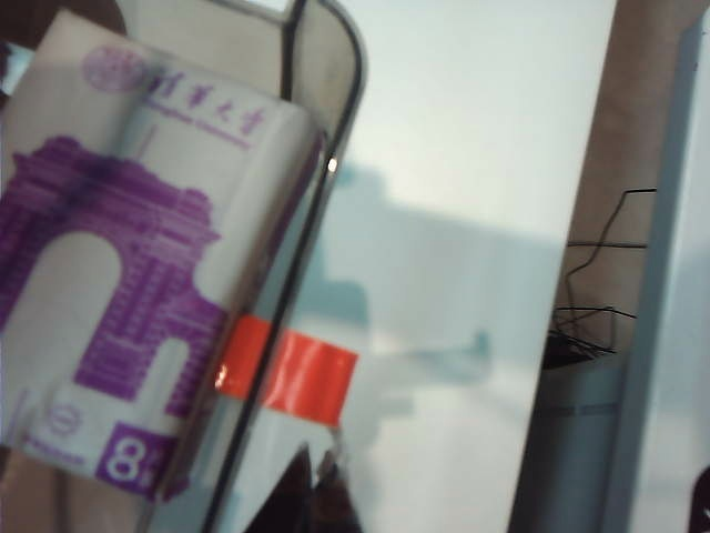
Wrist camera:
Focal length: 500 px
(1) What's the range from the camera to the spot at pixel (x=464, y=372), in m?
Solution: About 0.219 metres.
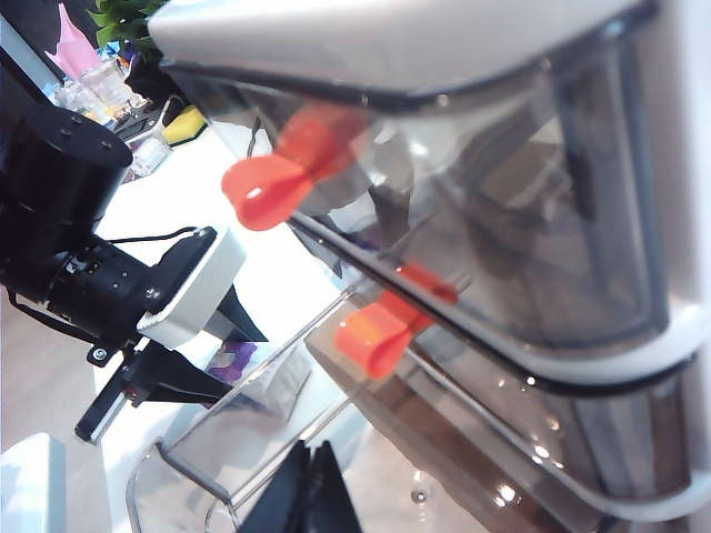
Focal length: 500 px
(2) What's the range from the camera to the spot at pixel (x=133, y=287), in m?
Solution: About 0.295 metres.
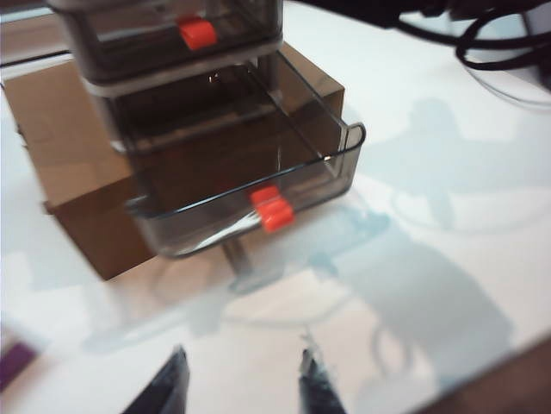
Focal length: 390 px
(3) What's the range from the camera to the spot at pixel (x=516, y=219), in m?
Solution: About 0.353 metres.
